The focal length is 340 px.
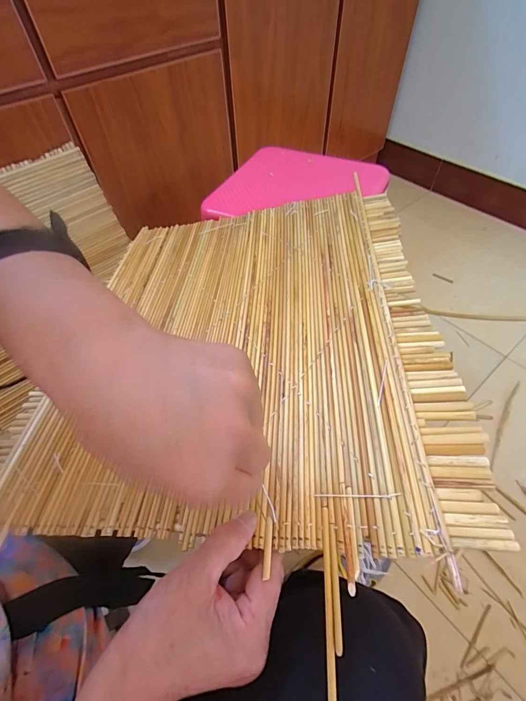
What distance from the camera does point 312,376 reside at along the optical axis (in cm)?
30.8

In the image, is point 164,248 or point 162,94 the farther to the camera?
point 162,94

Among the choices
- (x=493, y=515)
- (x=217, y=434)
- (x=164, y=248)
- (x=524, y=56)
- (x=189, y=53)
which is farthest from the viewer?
(x=524, y=56)

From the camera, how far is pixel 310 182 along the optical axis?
60.9 cm

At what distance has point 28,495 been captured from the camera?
28.5 centimetres

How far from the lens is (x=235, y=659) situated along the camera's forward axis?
19.1 cm

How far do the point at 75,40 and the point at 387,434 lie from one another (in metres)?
0.773

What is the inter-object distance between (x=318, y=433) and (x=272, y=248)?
0.879 ft

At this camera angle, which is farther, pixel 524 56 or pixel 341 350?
pixel 524 56

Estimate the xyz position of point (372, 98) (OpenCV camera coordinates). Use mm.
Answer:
(412, -948, 1254)

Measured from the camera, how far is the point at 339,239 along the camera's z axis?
16.85 inches

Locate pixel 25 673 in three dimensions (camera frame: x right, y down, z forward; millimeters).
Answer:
(-177, 240, 258)

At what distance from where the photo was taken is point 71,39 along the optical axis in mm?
549

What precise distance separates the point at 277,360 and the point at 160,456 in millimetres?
195

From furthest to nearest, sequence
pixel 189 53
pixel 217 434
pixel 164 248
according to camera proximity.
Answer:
pixel 189 53 → pixel 164 248 → pixel 217 434

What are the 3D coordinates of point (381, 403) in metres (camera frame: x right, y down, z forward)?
(0.095, 0.042, 0.275)

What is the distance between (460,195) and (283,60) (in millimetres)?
785

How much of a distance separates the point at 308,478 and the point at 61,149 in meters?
0.738

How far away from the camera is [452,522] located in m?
0.220

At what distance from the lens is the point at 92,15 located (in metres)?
0.545

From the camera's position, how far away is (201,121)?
789mm

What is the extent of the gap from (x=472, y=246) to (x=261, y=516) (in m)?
1.235

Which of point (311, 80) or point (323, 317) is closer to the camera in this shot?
point (323, 317)
